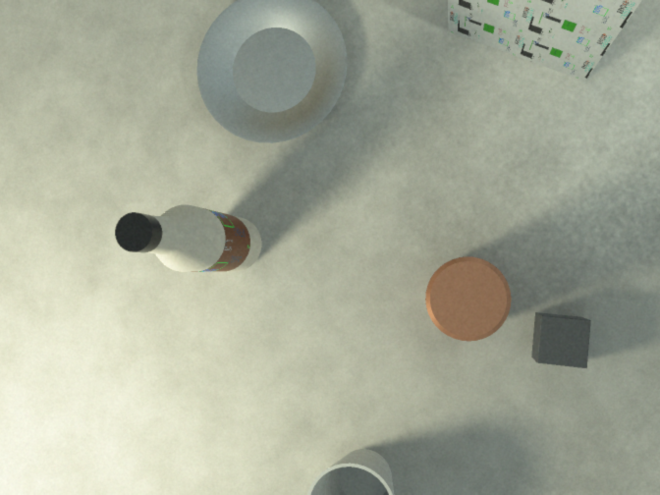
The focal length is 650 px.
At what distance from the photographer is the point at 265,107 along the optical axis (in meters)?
0.711

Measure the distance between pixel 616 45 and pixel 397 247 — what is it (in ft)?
0.994

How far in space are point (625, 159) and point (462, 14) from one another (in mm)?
219

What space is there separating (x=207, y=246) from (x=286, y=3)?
30.1cm

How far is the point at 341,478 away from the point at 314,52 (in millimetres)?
456

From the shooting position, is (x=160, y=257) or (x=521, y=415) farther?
(x=521, y=415)

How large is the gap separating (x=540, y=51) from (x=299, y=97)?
254 mm

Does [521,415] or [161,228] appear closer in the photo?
[161,228]

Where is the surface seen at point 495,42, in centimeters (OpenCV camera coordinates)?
(16.9, -20.9, 65.4)

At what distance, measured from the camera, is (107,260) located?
743 millimetres

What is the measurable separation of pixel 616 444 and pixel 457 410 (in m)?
0.159

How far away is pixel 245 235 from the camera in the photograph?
2.152 ft

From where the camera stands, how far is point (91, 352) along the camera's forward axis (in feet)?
2.438

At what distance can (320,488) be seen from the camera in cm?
62.4

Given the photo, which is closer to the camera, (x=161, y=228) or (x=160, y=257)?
(x=161, y=228)

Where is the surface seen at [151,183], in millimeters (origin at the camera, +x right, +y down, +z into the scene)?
(-201, -73, 737)

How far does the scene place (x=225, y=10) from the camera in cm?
71.0

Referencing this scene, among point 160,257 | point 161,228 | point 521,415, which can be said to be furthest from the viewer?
point 521,415

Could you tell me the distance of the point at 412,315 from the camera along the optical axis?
0.677 m

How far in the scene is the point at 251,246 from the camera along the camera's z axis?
26.62 inches

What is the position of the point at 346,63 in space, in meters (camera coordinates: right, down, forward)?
(0.017, -0.194, 0.683)

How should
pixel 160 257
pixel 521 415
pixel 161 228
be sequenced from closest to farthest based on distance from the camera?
pixel 161 228
pixel 160 257
pixel 521 415

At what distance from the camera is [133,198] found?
74.0 centimetres
